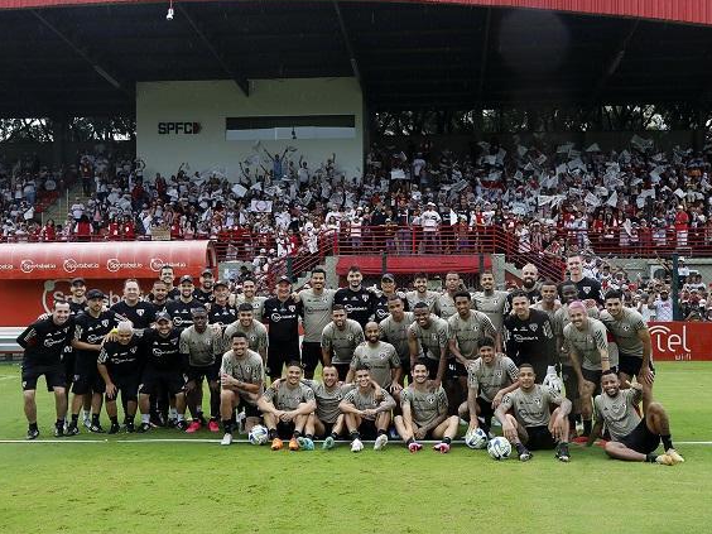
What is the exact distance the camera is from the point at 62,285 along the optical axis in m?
23.6

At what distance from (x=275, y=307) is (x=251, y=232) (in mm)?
16349

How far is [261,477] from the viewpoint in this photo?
28.6 feet

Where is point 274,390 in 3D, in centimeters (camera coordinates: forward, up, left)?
(1114, -154, 101)

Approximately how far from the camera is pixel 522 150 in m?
35.2

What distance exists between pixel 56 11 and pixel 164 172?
9175mm

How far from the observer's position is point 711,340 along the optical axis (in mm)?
21198

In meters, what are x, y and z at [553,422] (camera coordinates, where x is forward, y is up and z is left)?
(9.86, -1.72, -2.18)

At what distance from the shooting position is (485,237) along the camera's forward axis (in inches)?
1038

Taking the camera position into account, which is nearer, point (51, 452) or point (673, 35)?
point (51, 452)

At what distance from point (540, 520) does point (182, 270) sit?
16.9 metres

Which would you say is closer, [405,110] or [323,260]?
[323,260]

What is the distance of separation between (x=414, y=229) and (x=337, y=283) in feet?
9.08

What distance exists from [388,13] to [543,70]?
8.25m

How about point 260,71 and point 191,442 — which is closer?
point 191,442

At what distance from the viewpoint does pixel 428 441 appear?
1064 centimetres

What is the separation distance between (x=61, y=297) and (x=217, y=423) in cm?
1214

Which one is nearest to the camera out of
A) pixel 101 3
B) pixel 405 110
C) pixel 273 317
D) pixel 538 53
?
pixel 273 317

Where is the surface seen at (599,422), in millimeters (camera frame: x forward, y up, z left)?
(9784, -1702, -2664)

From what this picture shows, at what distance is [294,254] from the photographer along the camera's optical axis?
27.1 meters

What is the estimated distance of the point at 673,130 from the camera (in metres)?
37.1

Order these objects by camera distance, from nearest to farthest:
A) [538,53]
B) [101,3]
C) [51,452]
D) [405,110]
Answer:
1. [51,452]
2. [101,3]
3. [538,53]
4. [405,110]

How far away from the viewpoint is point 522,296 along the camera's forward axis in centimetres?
1068
